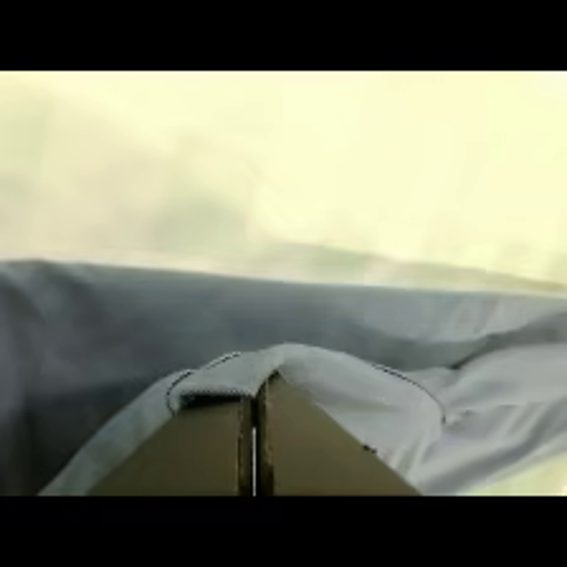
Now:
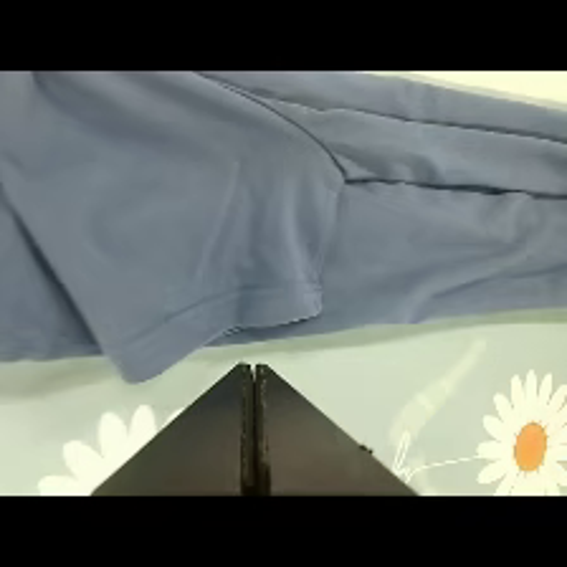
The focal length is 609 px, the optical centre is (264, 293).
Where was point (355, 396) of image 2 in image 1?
out of view
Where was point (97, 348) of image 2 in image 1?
out of view
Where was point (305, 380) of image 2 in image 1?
out of view
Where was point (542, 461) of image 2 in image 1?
out of view
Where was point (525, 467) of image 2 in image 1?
out of view
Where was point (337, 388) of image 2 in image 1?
out of view
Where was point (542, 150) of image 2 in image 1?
out of view
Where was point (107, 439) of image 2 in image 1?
out of view
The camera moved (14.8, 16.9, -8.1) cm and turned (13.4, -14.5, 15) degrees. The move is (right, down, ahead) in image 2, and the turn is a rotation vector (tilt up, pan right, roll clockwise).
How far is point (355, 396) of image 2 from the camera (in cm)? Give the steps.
Match in image 1: out of view, so can't triangulate
Estimated depth ~ 39.1 cm
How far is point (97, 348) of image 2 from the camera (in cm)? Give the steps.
Match in image 1: out of view, so can't triangulate
Estimated depth ~ 31.2 cm
